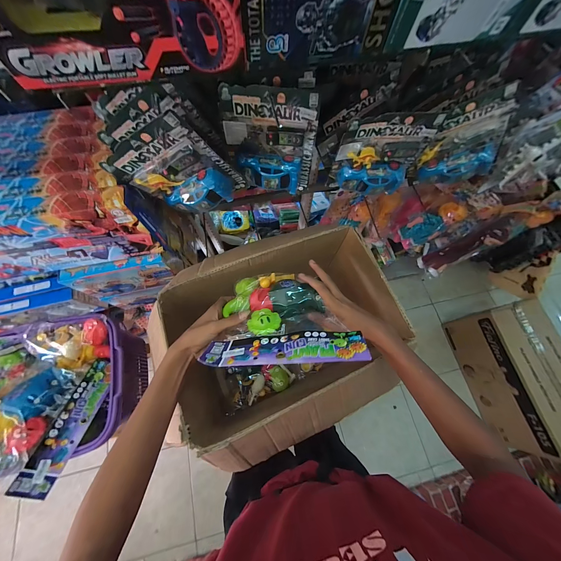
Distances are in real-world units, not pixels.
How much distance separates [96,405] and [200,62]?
65.3 centimetres

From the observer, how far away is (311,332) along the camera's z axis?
35.8cm

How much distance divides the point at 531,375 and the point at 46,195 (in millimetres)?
1784

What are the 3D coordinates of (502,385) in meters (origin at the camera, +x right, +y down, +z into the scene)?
(1.091, 0.516, 1.157)

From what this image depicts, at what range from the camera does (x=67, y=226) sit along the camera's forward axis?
1.560ft

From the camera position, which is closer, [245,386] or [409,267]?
[245,386]

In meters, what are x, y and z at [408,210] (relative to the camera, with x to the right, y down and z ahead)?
(0.602, -0.329, 1.104)

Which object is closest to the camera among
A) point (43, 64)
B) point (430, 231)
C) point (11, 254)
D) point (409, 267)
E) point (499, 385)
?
point (43, 64)

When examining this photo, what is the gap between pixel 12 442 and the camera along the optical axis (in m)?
0.431

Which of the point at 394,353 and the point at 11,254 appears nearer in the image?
the point at 394,353

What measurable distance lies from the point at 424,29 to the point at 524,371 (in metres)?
1.391

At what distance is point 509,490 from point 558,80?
0.801 metres

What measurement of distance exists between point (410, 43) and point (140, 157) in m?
0.456

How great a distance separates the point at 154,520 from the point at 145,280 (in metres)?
1.224

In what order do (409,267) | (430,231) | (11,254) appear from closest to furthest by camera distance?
1. (11,254)
2. (430,231)
3. (409,267)

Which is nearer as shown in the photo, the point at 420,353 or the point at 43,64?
the point at 43,64

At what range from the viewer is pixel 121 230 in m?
0.521

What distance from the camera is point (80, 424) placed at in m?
0.485

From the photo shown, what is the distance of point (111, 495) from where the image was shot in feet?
0.911

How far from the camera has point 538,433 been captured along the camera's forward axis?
1028mm

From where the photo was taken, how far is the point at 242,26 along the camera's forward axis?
0.254 m

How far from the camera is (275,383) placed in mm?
647

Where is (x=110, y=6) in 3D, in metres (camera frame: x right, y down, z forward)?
(-0.161, -0.260, 0.223)
